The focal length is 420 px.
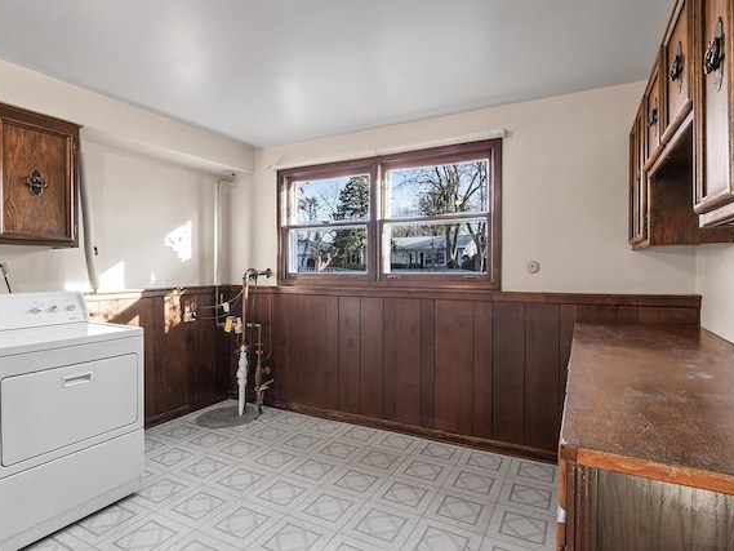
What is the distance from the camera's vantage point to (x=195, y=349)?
3.80m

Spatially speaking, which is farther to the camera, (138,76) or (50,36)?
(138,76)

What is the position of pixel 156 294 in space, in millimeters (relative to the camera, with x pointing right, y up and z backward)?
(-1755, -162, -3448)

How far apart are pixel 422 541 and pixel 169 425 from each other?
2366 millimetres

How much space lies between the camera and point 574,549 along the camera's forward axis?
85cm

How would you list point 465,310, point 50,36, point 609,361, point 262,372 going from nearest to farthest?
point 609,361
point 50,36
point 465,310
point 262,372

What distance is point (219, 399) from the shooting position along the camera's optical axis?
4033mm

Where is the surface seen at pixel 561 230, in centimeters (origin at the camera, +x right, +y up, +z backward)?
(129, 30, -282)

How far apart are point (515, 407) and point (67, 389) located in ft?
8.82

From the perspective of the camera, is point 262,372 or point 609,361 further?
point 262,372

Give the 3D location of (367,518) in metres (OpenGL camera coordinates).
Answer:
(0.00, -1.26, -2.18)

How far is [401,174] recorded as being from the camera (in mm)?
3425

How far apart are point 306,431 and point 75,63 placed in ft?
9.43

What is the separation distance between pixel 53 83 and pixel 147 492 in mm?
2495

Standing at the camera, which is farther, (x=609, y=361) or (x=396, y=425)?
(x=396, y=425)

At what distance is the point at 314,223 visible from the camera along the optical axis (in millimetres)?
3793

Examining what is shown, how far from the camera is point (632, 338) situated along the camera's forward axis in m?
2.09

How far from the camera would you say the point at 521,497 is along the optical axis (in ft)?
7.87

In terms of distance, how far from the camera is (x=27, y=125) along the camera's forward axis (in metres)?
2.37

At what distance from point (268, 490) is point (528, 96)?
9.76 feet

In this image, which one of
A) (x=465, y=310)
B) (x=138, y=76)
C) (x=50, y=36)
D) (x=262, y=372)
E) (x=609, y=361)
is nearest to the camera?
(x=609, y=361)

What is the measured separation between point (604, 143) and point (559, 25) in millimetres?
988

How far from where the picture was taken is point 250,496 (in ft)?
7.75
